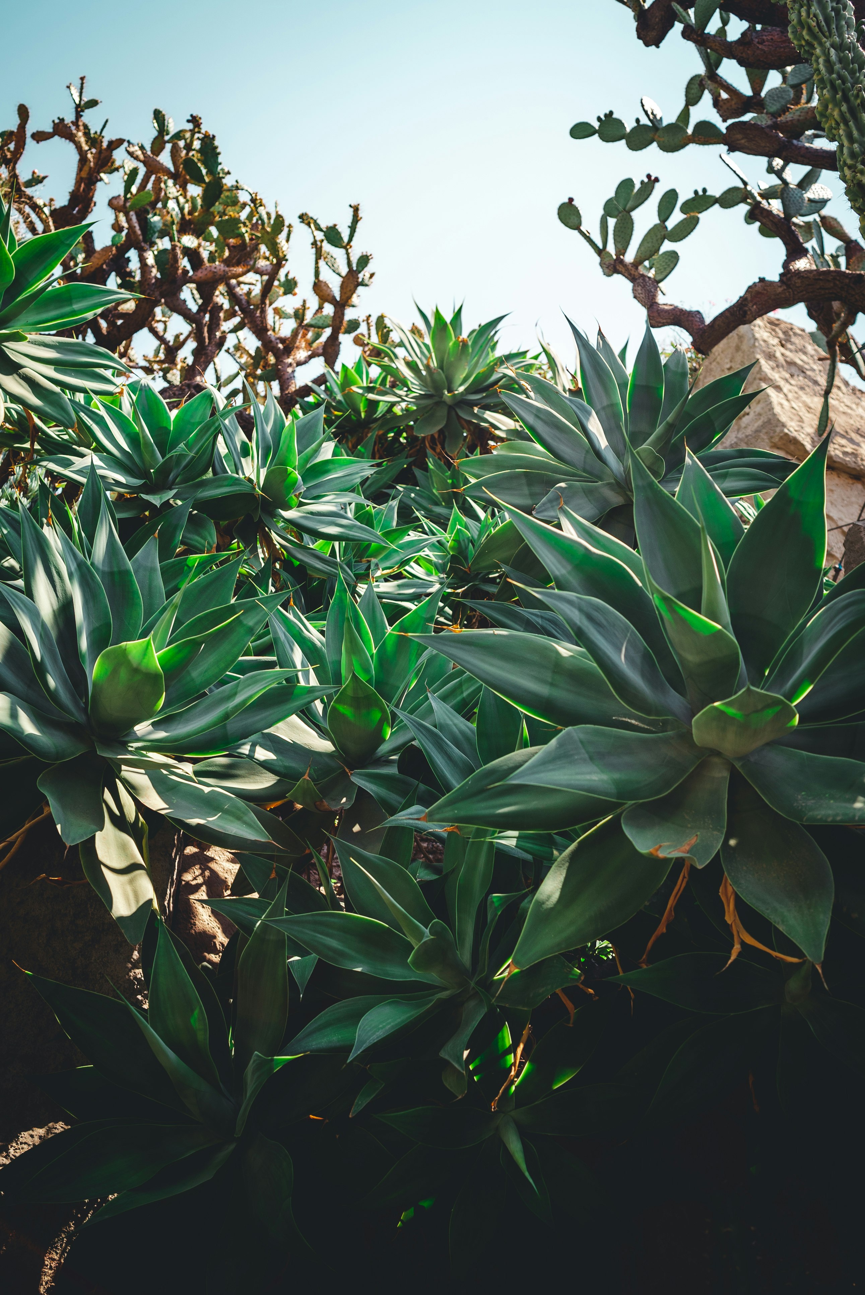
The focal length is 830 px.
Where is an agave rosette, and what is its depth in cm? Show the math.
Location: (620, 434)
Opposite edges: (462, 460), (758, 393)
Size in the image = sqrt((758 - 462)**2 + (460 - 393)**2) = 303 px
True size ~ 76.4 cm
Depth = focal length * true size / size in the image = 830 * 76.4 / 303 = 209.3 cm
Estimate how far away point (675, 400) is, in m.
2.169
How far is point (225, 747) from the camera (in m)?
1.459
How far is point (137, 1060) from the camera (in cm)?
138.1
